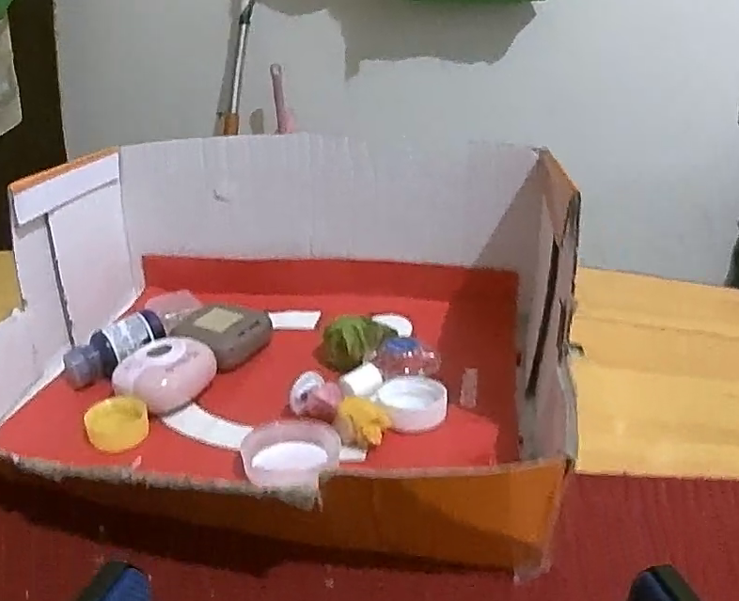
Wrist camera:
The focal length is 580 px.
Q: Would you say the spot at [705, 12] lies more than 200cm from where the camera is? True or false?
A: false
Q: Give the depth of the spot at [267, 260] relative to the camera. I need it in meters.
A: The depth is 0.374m.
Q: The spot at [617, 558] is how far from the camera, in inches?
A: The camera is 7.4in from the spot at [617, 558].
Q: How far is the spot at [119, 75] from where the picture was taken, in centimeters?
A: Roughly 140.0cm.
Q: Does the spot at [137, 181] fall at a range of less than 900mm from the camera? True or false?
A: true
